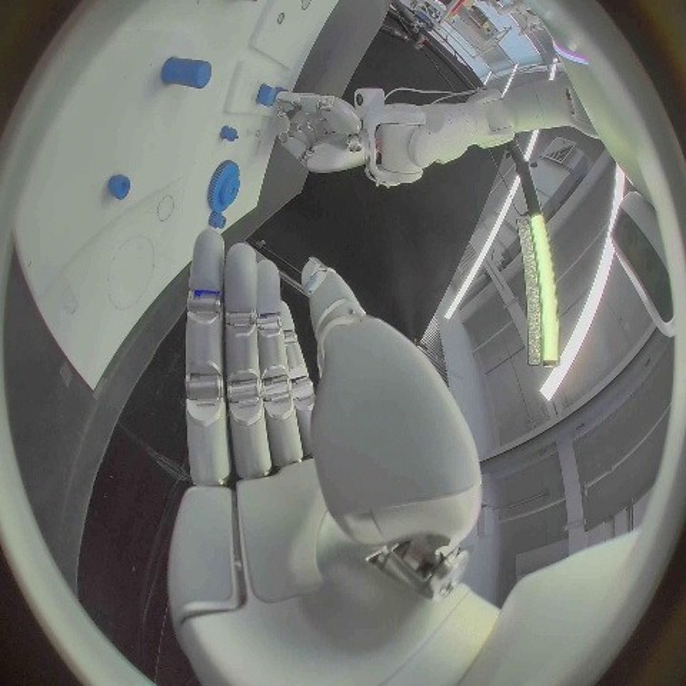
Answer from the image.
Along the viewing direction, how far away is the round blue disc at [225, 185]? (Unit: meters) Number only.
0.198
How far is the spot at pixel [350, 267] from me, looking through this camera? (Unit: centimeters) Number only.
117.3
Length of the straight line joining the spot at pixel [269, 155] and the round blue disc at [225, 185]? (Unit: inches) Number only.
6.4
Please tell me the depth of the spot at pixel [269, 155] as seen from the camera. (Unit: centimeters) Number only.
29.8
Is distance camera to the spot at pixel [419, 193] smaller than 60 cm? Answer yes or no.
No.
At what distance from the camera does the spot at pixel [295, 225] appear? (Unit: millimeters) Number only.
1013
